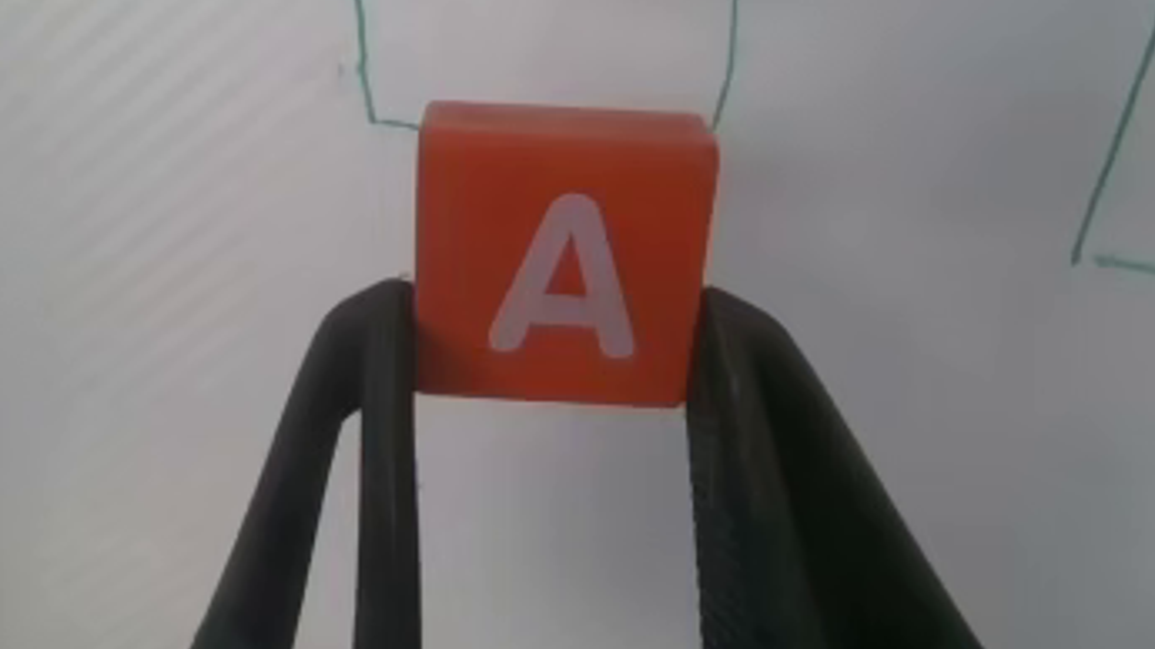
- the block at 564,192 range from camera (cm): 11
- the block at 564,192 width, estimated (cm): 3
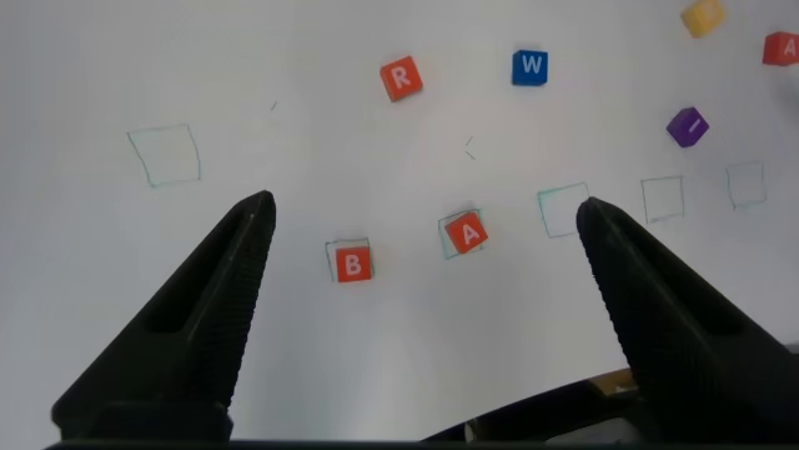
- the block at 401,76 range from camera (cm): 36
